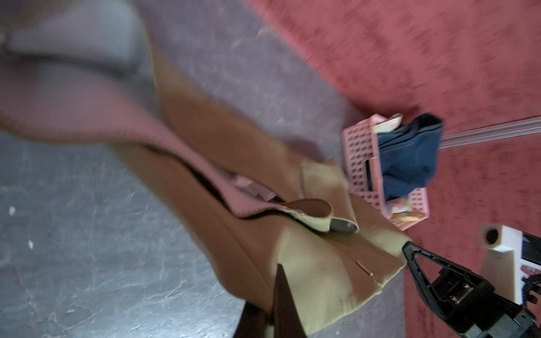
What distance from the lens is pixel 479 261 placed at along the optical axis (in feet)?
1.839

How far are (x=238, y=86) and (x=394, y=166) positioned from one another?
0.471 meters

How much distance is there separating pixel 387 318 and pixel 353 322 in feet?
0.610

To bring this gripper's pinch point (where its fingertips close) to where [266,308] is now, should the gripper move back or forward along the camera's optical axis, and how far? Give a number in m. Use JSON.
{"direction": "back", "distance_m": 0.027}

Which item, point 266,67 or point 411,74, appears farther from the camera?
point 411,74

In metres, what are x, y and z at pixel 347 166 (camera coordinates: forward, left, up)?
(0.476, -0.198, 0.002)

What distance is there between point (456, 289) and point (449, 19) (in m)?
0.410

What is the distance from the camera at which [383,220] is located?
0.885 feet

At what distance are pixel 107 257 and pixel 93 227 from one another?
3.1cm

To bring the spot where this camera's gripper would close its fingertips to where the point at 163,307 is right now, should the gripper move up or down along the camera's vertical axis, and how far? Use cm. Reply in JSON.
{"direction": "down", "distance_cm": 9.4}

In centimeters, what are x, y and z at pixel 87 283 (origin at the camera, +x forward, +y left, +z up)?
(17.5, 16.7, -10.1)

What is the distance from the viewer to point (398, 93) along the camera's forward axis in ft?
1.702

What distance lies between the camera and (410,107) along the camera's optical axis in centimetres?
56.3

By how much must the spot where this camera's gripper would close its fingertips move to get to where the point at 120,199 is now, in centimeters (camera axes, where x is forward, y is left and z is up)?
(10.2, 15.4, 1.9)

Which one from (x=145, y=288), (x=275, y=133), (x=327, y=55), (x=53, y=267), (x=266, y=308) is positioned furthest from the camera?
(x=327, y=55)

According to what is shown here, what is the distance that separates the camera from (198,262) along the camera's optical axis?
0.238 meters

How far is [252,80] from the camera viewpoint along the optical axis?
0.327m

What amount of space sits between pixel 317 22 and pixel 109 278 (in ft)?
1.605

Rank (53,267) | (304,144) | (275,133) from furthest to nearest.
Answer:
(304,144), (275,133), (53,267)

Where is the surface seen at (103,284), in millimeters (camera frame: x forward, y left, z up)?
(181, 158, -105)

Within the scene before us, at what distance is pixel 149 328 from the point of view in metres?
0.199

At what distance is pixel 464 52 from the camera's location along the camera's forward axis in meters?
0.385

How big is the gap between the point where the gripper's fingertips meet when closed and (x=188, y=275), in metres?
0.180

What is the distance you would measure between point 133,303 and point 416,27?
22.96 inches

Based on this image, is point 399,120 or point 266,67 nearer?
point 266,67

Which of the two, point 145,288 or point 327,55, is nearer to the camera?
point 145,288

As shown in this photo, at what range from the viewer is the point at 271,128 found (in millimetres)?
342
